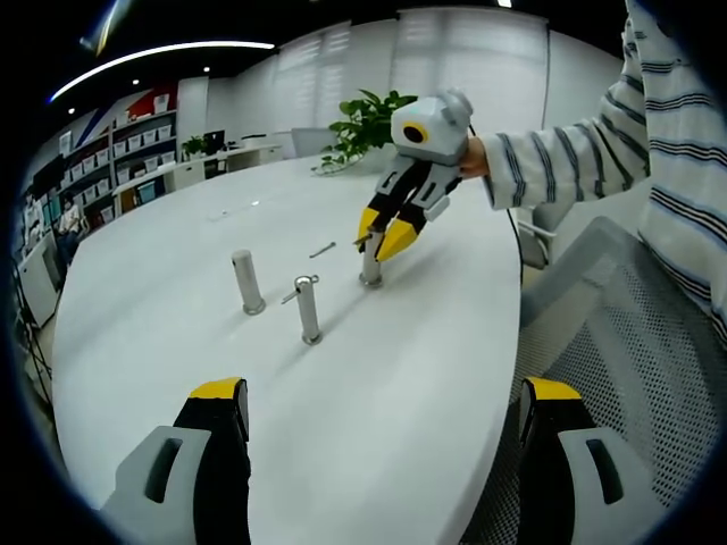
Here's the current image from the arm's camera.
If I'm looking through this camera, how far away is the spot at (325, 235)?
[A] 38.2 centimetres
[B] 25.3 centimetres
[A] 38.2 centimetres
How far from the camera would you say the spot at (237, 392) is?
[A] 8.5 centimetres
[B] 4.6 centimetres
[A] 8.5 centimetres
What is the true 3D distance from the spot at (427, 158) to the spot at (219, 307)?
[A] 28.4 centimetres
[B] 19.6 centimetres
[A] 28.4 centimetres
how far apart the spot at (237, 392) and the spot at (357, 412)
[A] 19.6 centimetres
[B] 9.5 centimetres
[B] 9.5 centimetres
